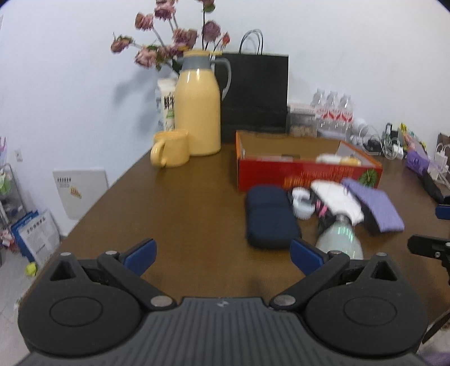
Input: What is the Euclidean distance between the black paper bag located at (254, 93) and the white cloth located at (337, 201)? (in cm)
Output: 49.2 cm
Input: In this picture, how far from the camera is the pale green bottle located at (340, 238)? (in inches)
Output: 8.0 in
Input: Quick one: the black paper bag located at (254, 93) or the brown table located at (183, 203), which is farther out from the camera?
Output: the black paper bag
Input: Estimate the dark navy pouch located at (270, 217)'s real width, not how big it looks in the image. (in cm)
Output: 7.3 cm
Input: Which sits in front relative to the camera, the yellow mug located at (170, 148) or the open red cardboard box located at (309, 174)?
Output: the open red cardboard box
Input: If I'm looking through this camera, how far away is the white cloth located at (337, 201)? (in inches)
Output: 12.8 in
